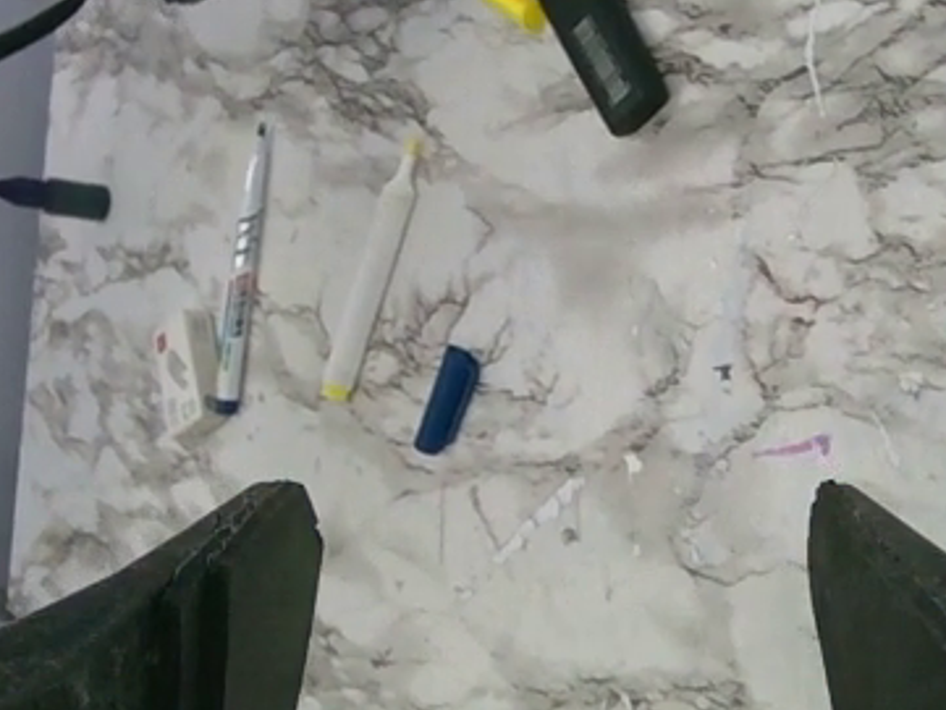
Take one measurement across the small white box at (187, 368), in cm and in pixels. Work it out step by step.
Actual size ≈ 5.7 cm
Edge pixels: (181, 313), (194, 433)
Size in pixels = √((194 − 181)² + (433 − 313)²) = 121 px
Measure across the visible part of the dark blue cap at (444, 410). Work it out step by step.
Actual size ≈ 4.1 cm
Edge pixels: (430, 453), (466, 352)
Size in pixels = √((466 − 430)² + (453 − 352)²) = 107 px
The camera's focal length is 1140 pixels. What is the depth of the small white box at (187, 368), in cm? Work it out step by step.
Distance = focal length × actual size ÷ size in pixels = 1140 × 5.7 ÷ 121 = 53.7 cm
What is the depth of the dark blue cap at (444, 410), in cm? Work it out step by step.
Distance = focal length × actual size ÷ size in pixels = 1140 × 4.1 ÷ 107 = 43.7 cm
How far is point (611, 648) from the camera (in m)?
0.38
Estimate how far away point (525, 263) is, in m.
0.41
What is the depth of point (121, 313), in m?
0.61
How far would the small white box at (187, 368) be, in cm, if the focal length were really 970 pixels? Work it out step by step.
Distance = focal length × actual size ÷ size in pixels = 970 × 5.7 ÷ 121 = 45.7 cm
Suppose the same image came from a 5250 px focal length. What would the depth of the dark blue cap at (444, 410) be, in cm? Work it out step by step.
Distance = focal length × actual size ÷ size in pixels = 5250 × 4.1 ÷ 107 = 201.2 cm
